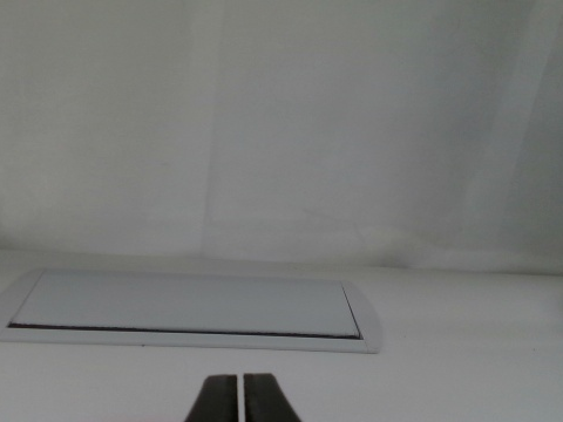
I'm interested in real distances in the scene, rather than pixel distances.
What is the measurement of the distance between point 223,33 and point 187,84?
0.058 meters

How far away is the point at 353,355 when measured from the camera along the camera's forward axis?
0.440m

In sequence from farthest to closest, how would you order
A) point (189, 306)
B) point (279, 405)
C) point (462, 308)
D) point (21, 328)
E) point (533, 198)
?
point (533, 198) > point (462, 308) > point (189, 306) > point (21, 328) > point (279, 405)

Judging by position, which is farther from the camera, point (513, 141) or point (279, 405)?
point (513, 141)

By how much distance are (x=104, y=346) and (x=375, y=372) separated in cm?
21.5

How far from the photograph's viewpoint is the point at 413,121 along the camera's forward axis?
53.9 centimetres

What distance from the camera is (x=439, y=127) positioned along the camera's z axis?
544mm

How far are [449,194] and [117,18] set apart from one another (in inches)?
14.81

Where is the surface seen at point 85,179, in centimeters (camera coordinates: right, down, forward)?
(-20.0, -3.2, 53.3)

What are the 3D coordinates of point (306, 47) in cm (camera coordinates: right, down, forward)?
(2.3, -15.1, 49.3)

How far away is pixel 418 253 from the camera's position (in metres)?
0.609

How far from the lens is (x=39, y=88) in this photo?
0.489 meters

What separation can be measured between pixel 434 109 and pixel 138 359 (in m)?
0.362

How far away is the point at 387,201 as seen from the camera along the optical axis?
22.67 inches

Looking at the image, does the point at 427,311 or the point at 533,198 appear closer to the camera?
the point at 427,311

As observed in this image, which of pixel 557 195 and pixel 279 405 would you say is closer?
pixel 279 405

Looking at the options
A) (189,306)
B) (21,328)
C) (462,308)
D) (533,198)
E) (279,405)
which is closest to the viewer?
(279,405)

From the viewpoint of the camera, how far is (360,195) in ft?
1.869

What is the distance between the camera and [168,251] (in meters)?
0.575

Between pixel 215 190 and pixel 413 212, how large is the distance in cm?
21.6

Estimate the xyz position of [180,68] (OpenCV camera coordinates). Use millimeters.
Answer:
(-94, -132, 489)

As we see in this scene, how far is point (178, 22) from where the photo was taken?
471 millimetres

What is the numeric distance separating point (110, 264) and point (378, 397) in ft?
0.996
